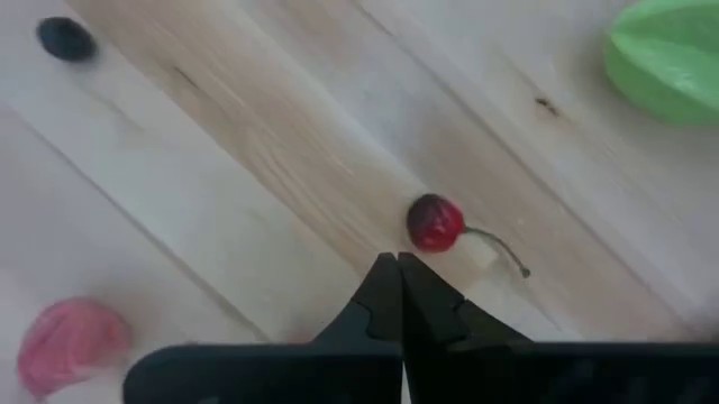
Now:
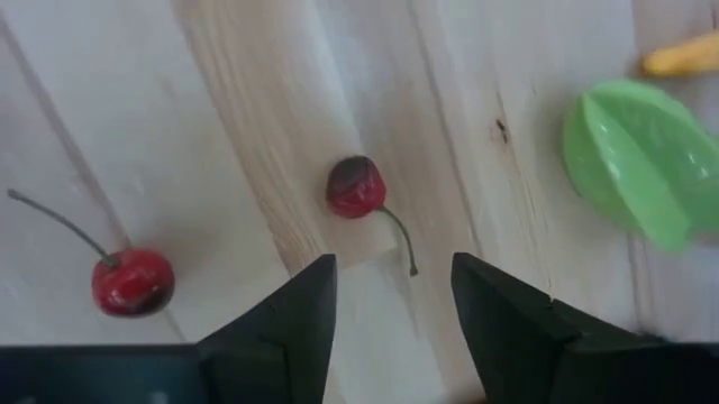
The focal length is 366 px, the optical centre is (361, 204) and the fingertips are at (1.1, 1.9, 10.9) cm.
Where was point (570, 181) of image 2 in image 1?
[643, 113]
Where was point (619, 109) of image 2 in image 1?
[656, 26]
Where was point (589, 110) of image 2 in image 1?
[624, 44]
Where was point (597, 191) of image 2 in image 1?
[676, 110]
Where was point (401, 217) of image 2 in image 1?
[488, 227]
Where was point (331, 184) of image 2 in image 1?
[412, 230]
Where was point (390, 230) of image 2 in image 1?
[483, 244]
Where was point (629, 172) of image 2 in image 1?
[704, 78]
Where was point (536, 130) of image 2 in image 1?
[580, 88]
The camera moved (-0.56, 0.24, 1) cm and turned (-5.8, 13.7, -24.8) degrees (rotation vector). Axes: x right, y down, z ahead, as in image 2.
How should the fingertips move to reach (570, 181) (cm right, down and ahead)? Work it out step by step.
In image 1: (643, 113)
Lens distortion: small
Without the rotation = (643, 113) rotated by (5.8, -13.7, 24.8) degrees = (545, 184)
Shift in x = 545 - 570 = -25 px
Pixels from centre = 545 - 361 = 184 px
Depth = (focal length · move right - pixels from centre · move ahead) / shift = (366 · (-0.56) - 184 · 1) / (-25) = (-204.96 - 184) / (-25) = -388.96 / (-25) = 15.6 cm
Right of the camera = (x - centre x) · depth / focal length = (570 - 361) · 15.6 / 366 = 8.9 cm
Down from the camera = (y - centre y) · depth / focal length = (181 - 204) · 15.6 / 366 = -1.0 cm
From the fingertips = (right, down, depth) - fingertips = (8.9, -1.0, 15.6) - (1.1, 1.9, 10.9) = (7.8, -2.9, 4.7) cm
Between the fingers? no
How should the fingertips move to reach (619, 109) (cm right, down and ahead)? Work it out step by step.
In image 1: (656, 26)
Lens distortion: small
Without the rotation = (656, 26) rotated by (5.8, -13.7, 24.8) degrees = (587, 120)
Shift in x = 587 - 619 = -32 px
Pixels from centre = 587 - 361 = 226 px
Depth = (focal length · move right - pixels from centre · move ahead) / shift = (366 · (-0.56) - 226 · 1) / (-32) = (-204.96 - 226) / (-32) = -430.96 / (-32) = 13.5 cm
Right of the camera = (x - centre x) · depth / focal length = (619 - 361) · 13.5 / 366 = 9.5 cm
Down from the camera = (y - centre y) · depth / focal length = (109 - 204) · 13.5 / 366 = -3.5 cm
From the fingertips = (right, down, depth) - fingertips = (9.5, -3.5, 13.5) - (1.1, 1.9, 10.9) = (8.4, -5.4, 2.6) cm
Between the fingers? no
